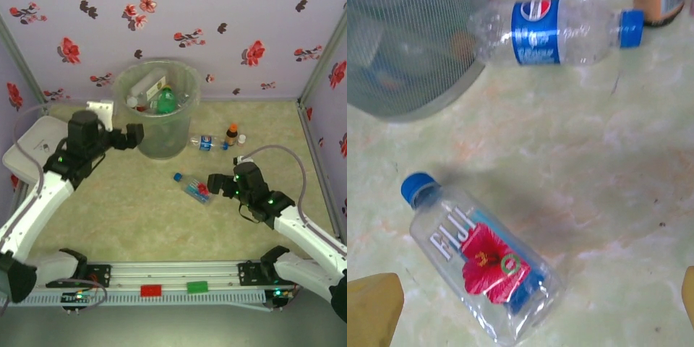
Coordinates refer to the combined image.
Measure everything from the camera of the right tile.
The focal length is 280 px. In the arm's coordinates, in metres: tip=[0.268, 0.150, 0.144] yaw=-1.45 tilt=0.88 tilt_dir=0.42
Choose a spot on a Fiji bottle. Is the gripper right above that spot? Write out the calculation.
Fiji bottle: pixel (484, 260)
Spot straight below the gripper: (601, 285)
Offset right in the image ≈ -0.067 m
Offset up in the image ≈ 0.017 m
Image right, in the arm's axes = (cos(yaw), sin(yaw)) = (cos(-1.45), sin(-1.45)) = (0.121, -0.993)
Image up, in the arm's axes = (-sin(yaw), cos(yaw)) = (0.993, 0.121)
Move = offset right × image right + offset up × image up = -0.067 × (0.121, -0.993) + 0.017 × (0.993, 0.121) = (0.009, 0.069) m
Target = tip + move = (0.268, 0.150) + (0.009, 0.069) = (0.277, 0.219) m
Distance to move = √(0.009² + 0.069²) = 0.070 m
Lined up (within 0.02 m)? 0.070 ≥ 0.02, so no
